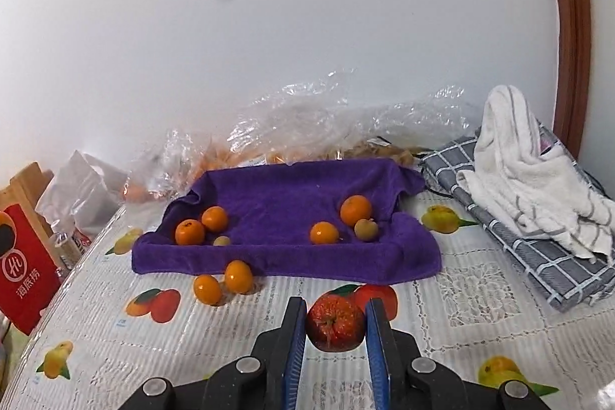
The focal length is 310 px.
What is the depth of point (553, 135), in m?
0.39
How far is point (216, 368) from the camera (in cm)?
25.1
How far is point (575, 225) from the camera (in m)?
0.27
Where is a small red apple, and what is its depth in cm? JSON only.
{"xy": [335, 320], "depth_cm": 10.7}
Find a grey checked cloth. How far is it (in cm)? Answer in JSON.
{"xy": [566, 280], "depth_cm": 24.3}
